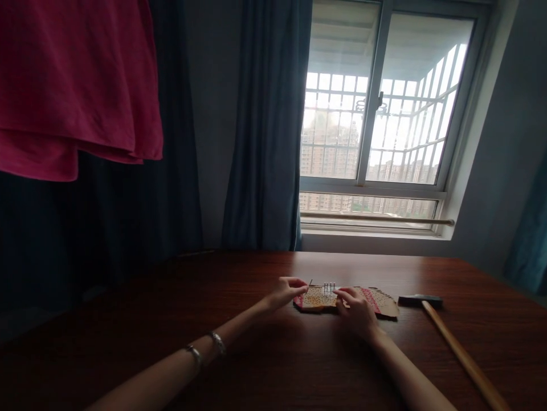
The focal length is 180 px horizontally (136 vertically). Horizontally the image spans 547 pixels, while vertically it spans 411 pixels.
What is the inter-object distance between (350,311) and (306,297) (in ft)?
0.50

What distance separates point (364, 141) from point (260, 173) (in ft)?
2.06

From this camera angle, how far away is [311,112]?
1.53m

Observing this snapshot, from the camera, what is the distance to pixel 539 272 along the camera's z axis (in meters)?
0.57

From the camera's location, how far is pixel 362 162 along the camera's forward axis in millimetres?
947

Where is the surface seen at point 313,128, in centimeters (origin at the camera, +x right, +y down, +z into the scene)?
(36.3, -91.9, 155.8)

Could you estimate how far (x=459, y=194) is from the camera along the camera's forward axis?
0.78m

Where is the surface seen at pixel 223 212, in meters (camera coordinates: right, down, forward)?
(-0.247, 0.051, 1.066)

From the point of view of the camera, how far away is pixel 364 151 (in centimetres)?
90.5

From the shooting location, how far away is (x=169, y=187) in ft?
2.95

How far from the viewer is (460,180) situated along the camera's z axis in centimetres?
78.5

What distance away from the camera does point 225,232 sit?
105.4 cm

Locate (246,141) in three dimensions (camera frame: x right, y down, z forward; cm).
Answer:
(-10.6, -36.5, 82.8)

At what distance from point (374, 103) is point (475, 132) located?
1.981 feet

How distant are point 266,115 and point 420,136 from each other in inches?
52.12

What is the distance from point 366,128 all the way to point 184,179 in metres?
0.97

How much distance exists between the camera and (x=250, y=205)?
0.91 meters
